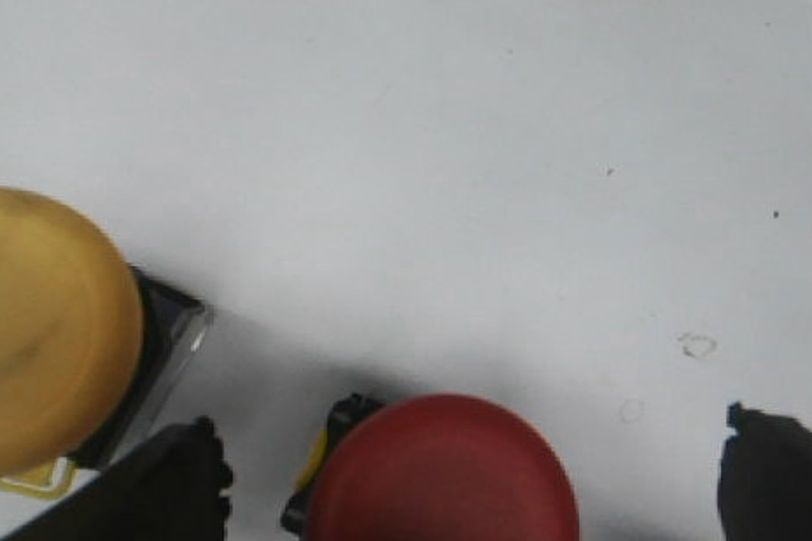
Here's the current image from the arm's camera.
If the robot exchanged the positions of the yellow button at [25, 298] and the red button at [441, 531], would the red button at [441, 531] appear on the right or left of the yellow button at [25, 298]?
left
Which way in the image would the red button at [441, 531] need to slide to cover the yellow button at [25, 298], left or right?
left
